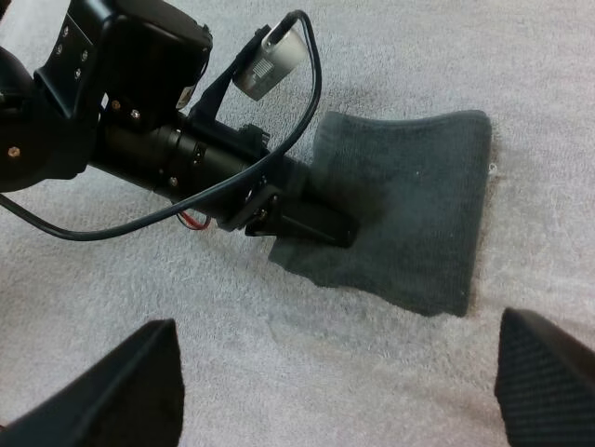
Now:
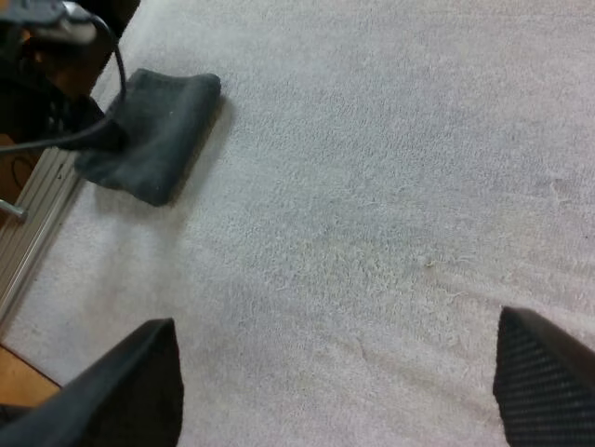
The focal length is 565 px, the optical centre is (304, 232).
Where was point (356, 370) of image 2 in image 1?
[267, 353]
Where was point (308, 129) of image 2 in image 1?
hidden
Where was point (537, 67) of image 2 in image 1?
[423, 44]
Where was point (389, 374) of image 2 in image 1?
[299, 354]
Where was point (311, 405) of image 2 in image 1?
[224, 393]
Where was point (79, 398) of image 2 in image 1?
on the gripper
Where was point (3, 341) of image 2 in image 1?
out of view
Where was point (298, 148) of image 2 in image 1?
hidden
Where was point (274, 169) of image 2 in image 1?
hidden
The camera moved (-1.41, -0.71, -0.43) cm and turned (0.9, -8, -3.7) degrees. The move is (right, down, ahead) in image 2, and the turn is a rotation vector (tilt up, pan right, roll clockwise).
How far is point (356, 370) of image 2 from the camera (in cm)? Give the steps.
Same point in image 1: (267, 353)
Lens distortion: small
With the camera's turn undone = (267, 353) rotated by (-0.9, 8, 3.7) degrees = (338, 362)
Shift in x = 338 - 356 = -18 px
Pixels from centre = 338 - 304 = 34 px
Depth = (focal length × move right - pixels from centre × move ahead) / shift = (565 × (-1.41) - 34 × (-0.43)) / (-18) = (-796.65 - (-14.62)) / (-18) = -782.03 / (-18) = 43.4 cm
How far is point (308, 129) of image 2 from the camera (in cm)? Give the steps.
Same point in image 1: hidden, so can't triangulate
Estimated depth ≈ 55.4 cm
